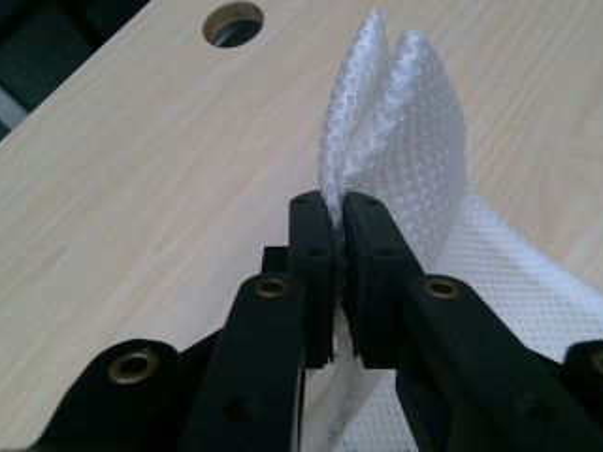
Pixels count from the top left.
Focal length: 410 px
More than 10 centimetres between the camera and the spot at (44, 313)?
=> Yes.
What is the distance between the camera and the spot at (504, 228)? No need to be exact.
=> Approx. 22 centimetres.
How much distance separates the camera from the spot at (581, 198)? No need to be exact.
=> Approx. 23 centimetres.
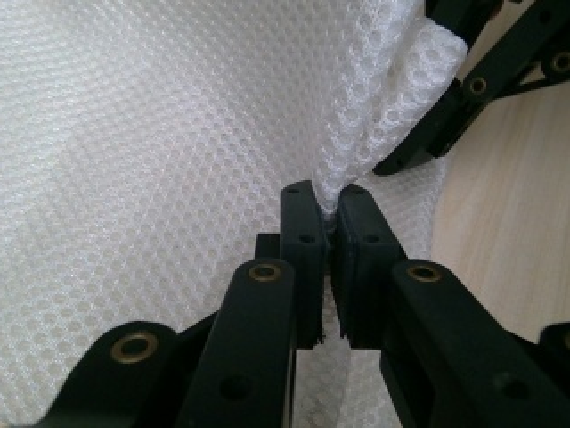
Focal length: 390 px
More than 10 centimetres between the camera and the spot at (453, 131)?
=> Yes.
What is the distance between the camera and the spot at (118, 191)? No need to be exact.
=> Approx. 14 centimetres.
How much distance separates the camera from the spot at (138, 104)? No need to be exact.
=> Approx. 16 centimetres.
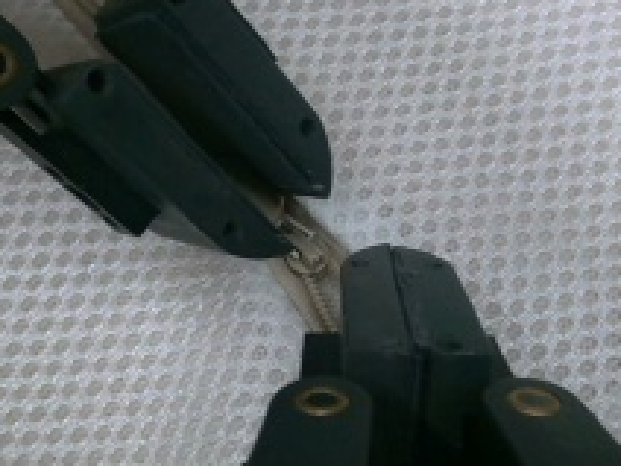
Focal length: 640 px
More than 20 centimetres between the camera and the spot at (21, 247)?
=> No.
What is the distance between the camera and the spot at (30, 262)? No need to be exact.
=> Approx. 12 centimetres.
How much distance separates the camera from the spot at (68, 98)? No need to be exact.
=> Approx. 7 centimetres.
